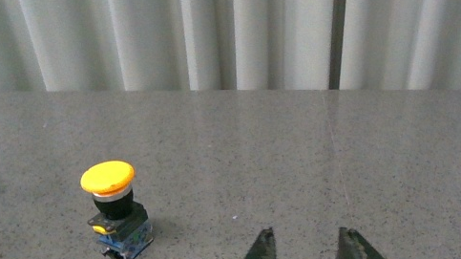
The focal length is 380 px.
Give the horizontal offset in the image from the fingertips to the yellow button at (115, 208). 0.123 m to the left, approximately.
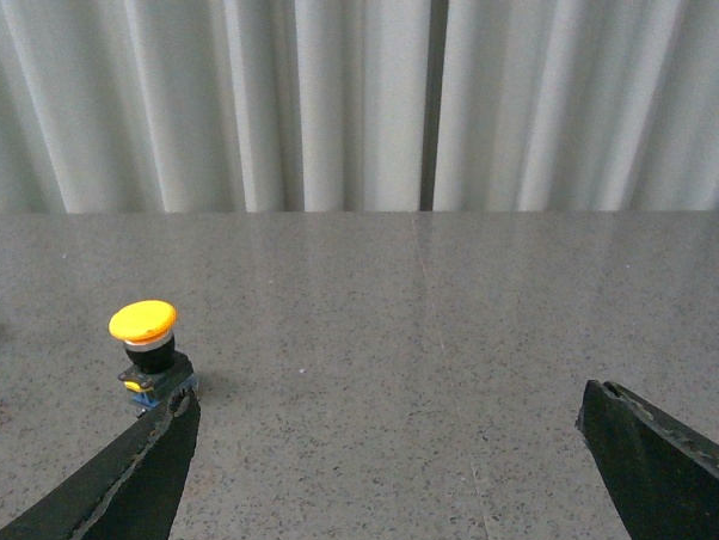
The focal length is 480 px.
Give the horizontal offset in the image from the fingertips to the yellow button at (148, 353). 0.123 m to the left, approximately.
